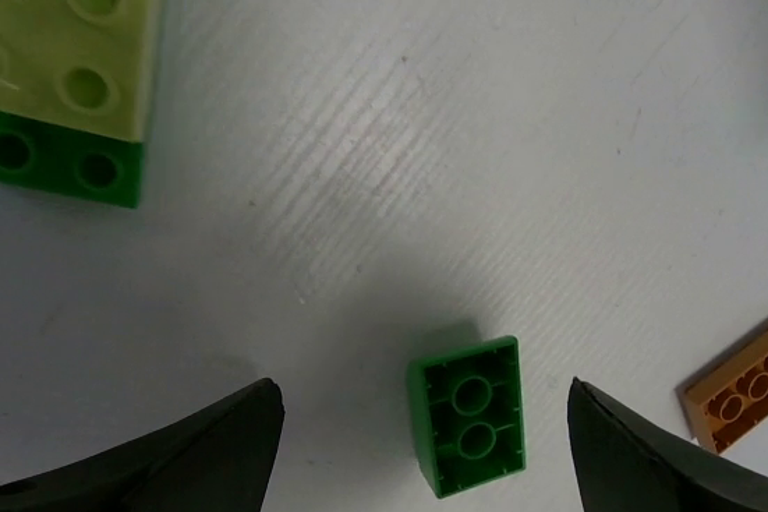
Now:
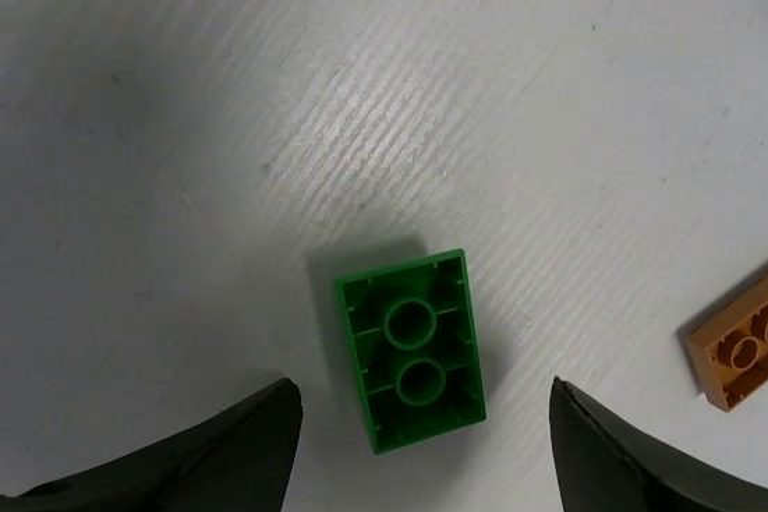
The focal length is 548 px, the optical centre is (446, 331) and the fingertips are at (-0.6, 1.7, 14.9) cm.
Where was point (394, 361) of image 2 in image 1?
[457, 424]
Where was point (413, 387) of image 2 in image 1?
[470, 444]
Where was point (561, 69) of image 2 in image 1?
[591, 184]
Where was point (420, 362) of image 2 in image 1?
[477, 424]
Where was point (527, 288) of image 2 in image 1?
[556, 356]
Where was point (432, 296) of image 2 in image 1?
[488, 372]
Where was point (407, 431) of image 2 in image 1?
[464, 480]
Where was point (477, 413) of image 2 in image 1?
[519, 464]
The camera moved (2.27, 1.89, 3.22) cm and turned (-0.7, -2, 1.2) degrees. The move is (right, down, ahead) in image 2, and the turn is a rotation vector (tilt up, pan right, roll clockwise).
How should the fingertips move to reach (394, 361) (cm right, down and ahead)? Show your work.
Same point in image 1: (457, 424)
Lens distortion: small
Corrected for the turn = (457, 424) rotated by (0.7, 2, -1.2) degrees = (478, 417)
Disparity in x = 478 - 394 = 84 px
Pixels from centre = 478 - 446 = 32 px
Depth = (focal length · move right - pixels from centre · move ahead) / disparity = (548 · 2.27 - 32 · 3.22) / 84 = (1243.96 - 103.04) / 84 = 1140.92 / 84 = 13.6 cm
Right of the camera = (x - centre x) · depth / focal length = (394 - 446) · 13.6 / 548 = -1.3 cm
Down from the camera = (y - centre y) · depth / focal length = (361 - 331) · 13.6 / 548 = 0.7 cm
From the fingertips = (right, down, depth) - fingertips = (-1.3, 0.7, 13.6) - (-0.6, 1.7, 14.9) = (-0.7, -1.0, -1.3) cm
Would closing now pinch that exact spot? maybe
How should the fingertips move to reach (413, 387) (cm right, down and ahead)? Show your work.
Same point in image 1: (470, 444)
Lens distortion: small
Corrected for the turn = (470, 444) rotated by (0.7, 2, -1.2) degrees = (491, 437)
Disparity in x = 491 - 413 = 78 px
Pixels from centre = 491 - 446 = 45 px
Depth = (focal length · move right - pixels from centre · move ahead) / disparity = (548 · 2.27 - 45 · 3.22) / 78 = (1243.96 - 144.9) / 78 = 1099.06 / 78 = 14.1 cm
Right of the camera = (x - centre x) · depth / focal length = (413 - 446) · 14.1 / 548 = -0.8 cm
Down from the camera = (y - centre y) · depth / focal length = (387 - 331) · 14.1 / 548 = 1.4 cm
From the fingertips = (right, down, depth) - fingertips = (-0.8, 1.4, 14.1) - (-0.6, 1.7, 14.9) = (-0.2, -0.3, -0.8) cm
Would closing now pinch that exact spot? yes
